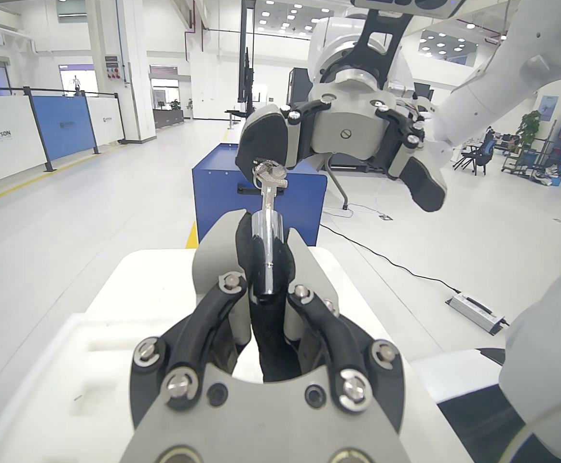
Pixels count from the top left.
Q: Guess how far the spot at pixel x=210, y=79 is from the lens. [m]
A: approx. 6.19 m
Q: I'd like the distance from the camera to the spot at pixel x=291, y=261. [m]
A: approx. 0.11 m
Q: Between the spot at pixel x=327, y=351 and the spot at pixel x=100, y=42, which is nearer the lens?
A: the spot at pixel x=327, y=351
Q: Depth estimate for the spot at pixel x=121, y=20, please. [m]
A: approx. 3.82 m
